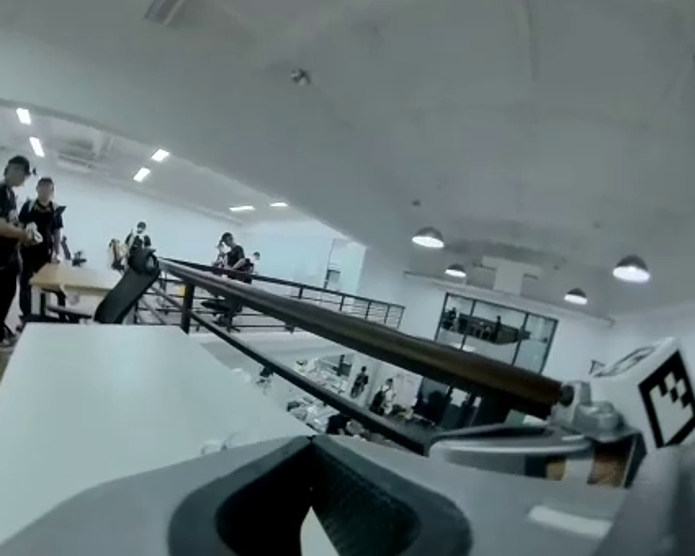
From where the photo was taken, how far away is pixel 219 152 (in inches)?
98.53

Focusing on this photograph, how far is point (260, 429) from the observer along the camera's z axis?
42.3cm

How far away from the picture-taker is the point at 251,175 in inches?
115.63

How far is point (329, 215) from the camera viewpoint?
434.7 centimetres

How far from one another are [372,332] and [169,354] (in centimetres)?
62.3

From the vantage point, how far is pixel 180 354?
0.653 m

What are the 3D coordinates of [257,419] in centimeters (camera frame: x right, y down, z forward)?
(-19.2, 30.6, 45.6)

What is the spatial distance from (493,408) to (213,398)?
1.981ft

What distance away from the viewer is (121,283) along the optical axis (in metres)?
1.243

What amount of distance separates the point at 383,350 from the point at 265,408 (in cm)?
31.1

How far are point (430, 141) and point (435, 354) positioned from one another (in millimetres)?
3760

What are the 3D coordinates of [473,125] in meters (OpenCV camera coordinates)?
(1.634, -1.984, 2.906)

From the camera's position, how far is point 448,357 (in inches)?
18.28

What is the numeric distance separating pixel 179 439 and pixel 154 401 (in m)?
0.137

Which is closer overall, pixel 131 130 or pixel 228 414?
pixel 228 414

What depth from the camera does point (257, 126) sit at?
8.791 ft

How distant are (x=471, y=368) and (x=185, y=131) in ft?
9.968

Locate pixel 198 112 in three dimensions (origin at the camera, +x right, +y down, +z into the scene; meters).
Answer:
(-1.466, -1.814, 2.126)

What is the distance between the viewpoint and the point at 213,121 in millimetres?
2284
